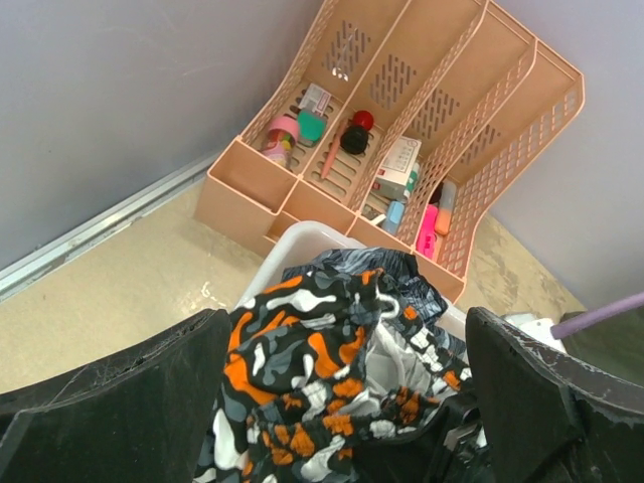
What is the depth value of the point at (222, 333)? around 5.7 in
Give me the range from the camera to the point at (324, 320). around 14.2 in
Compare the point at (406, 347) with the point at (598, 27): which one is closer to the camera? the point at (406, 347)
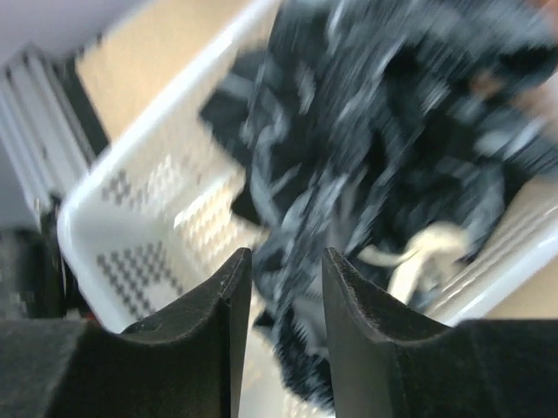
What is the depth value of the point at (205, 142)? around 14.1 in
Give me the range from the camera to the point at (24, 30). around 17.6 in
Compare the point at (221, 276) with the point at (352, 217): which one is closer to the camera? the point at (221, 276)
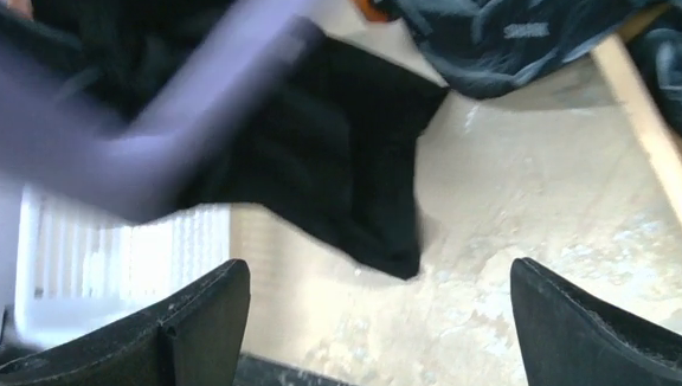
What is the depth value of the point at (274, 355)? around 19.6 in
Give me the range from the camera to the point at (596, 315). around 3.6 in
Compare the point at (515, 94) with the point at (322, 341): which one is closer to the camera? the point at (515, 94)
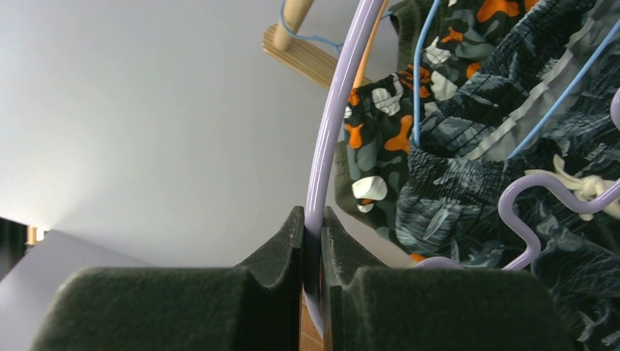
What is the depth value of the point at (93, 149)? around 28.4 in
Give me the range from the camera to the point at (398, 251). around 34.1 in
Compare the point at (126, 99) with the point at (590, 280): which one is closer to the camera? the point at (590, 280)
